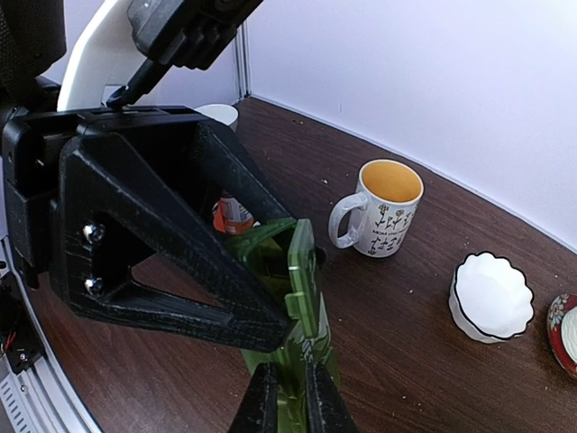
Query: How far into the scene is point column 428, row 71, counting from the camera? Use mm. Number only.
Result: 502
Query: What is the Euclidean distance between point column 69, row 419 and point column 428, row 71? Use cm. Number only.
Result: 79.7
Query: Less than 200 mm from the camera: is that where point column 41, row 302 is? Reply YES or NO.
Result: NO
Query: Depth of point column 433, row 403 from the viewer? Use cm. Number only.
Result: 29.3
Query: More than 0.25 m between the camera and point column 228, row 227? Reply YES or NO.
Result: YES
